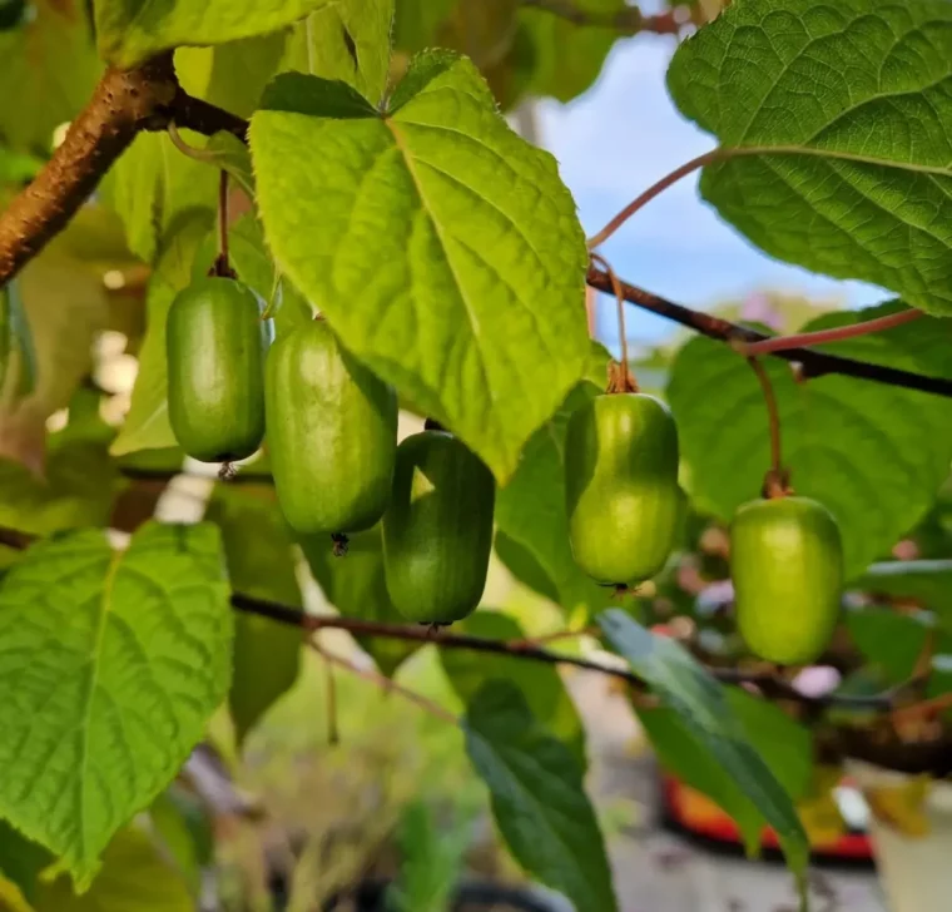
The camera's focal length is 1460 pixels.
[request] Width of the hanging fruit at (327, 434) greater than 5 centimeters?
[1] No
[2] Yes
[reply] 1
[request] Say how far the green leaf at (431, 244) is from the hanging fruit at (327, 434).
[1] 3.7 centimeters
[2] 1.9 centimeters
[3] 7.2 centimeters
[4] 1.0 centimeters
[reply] 1
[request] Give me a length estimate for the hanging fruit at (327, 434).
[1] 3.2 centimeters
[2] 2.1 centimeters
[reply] 1
